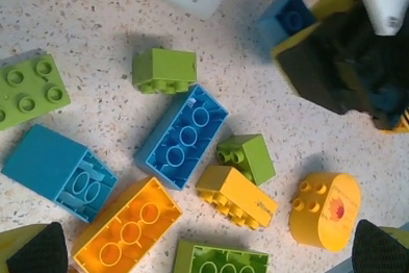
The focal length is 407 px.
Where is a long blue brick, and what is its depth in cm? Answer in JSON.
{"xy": [184, 136], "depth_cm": 26.9}
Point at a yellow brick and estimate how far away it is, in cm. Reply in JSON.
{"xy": [236, 197], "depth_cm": 26.7}
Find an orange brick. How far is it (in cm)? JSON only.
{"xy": [127, 233], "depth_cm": 23.9}
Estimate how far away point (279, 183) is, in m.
0.33
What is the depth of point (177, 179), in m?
0.26
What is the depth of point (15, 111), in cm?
22.1
